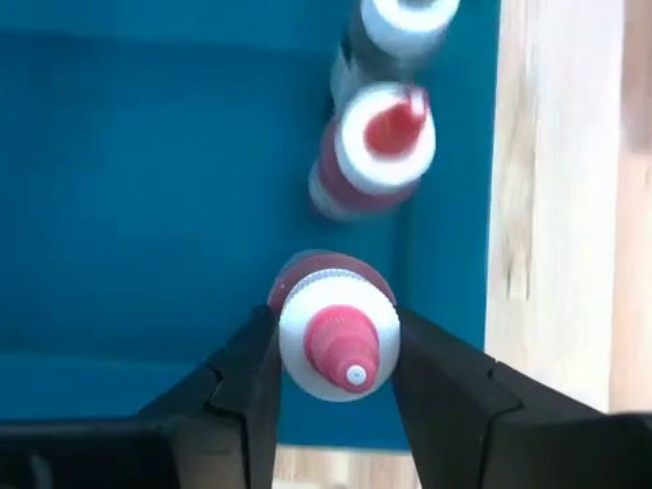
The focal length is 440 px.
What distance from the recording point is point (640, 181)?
24.2 centimetres

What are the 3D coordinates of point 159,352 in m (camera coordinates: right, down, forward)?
(-0.083, 0.054, 0.213)

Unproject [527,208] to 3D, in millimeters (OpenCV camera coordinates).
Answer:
(104, -19, 235)

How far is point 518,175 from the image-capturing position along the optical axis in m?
0.235

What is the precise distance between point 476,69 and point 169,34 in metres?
0.149

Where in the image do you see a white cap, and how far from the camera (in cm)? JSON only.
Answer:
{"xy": [395, 31], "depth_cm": 13.4}

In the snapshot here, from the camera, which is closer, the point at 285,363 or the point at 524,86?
the point at 285,363

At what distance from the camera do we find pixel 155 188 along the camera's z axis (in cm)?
21.6

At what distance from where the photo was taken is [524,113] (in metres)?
0.237

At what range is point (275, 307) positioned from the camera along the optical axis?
107mm

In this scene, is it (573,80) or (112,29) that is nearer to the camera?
(112,29)

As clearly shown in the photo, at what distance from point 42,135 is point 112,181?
42 mm

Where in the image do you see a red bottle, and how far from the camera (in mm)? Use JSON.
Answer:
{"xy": [338, 330], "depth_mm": 89}

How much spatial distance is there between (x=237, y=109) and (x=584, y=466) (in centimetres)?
21.0

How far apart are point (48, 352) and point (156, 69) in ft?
0.498

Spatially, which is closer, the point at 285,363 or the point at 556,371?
the point at 285,363

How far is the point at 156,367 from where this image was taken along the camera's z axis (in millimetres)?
211

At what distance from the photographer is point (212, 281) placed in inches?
8.58

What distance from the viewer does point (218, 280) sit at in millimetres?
218
